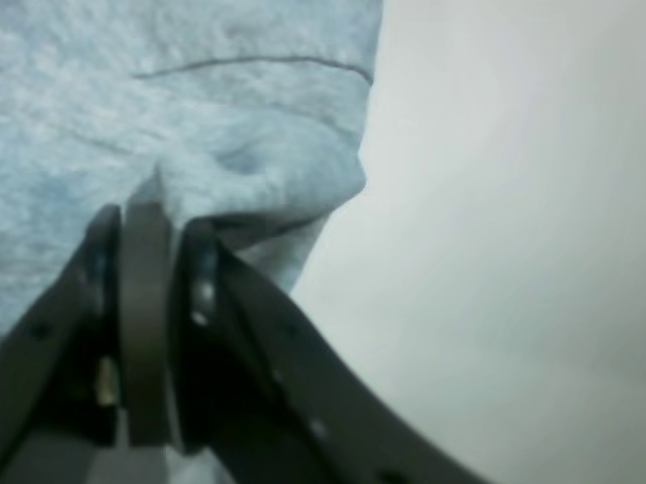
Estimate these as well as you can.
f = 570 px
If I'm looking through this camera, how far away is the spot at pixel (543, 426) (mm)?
258
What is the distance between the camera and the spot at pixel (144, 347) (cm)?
8.9
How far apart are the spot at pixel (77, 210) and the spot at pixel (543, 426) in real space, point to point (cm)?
21.2
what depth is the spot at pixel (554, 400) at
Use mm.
259
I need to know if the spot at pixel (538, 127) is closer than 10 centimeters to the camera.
No
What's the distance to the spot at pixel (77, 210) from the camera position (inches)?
5.5
